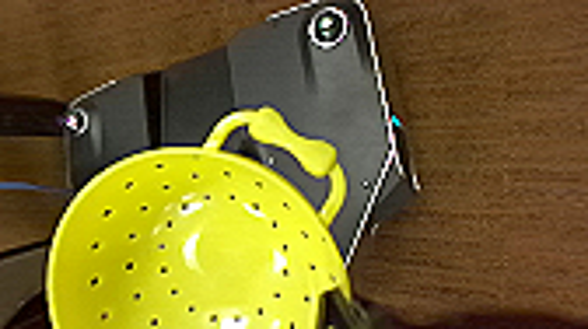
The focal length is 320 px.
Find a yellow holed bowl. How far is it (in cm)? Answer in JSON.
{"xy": [173, 208], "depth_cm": 15.6}
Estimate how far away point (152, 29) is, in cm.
82.7
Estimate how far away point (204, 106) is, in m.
0.58
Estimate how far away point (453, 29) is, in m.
0.57
